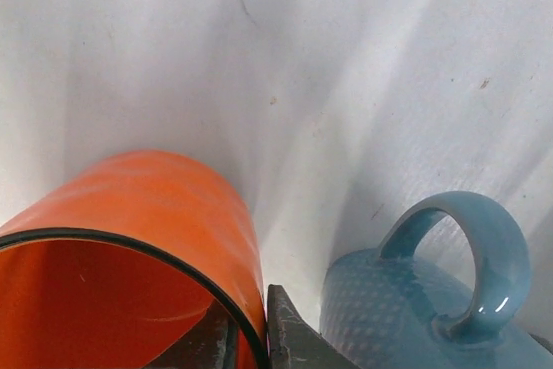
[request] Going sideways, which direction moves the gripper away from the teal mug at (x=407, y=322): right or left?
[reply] Left
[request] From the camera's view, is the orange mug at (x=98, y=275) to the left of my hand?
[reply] Yes
